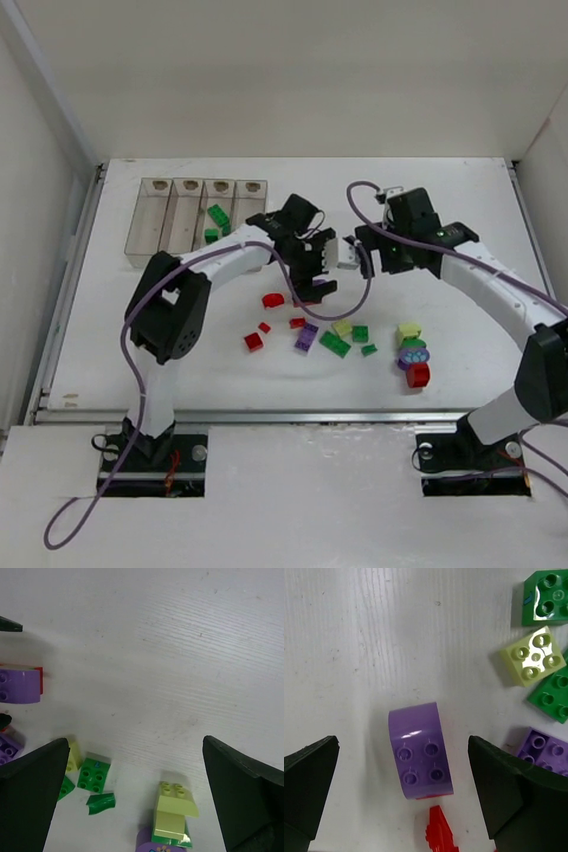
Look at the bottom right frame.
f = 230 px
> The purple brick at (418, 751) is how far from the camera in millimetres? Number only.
136
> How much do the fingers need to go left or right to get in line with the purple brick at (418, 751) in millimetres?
right 11
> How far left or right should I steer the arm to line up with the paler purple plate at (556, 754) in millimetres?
right 114
